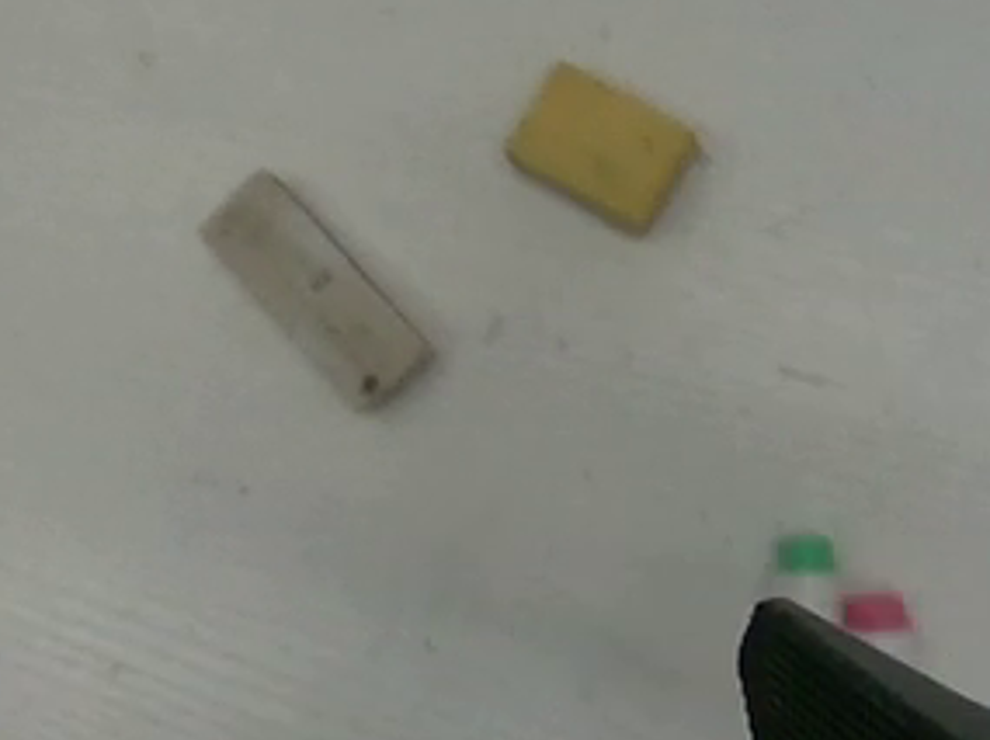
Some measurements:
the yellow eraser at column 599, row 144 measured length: 3.2 centimeters
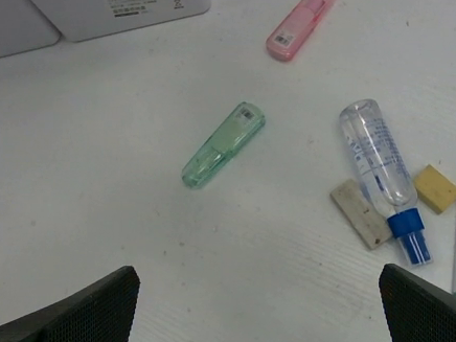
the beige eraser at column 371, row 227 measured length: 5.3 centimeters
